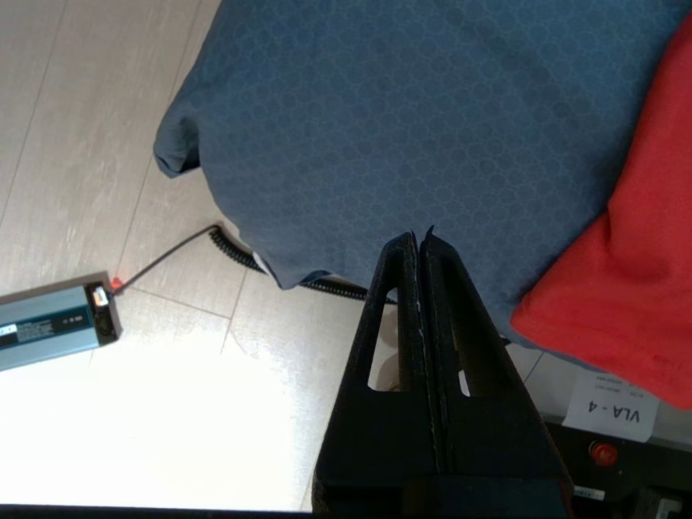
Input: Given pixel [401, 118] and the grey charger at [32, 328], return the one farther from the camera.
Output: grey charger at [32, 328]
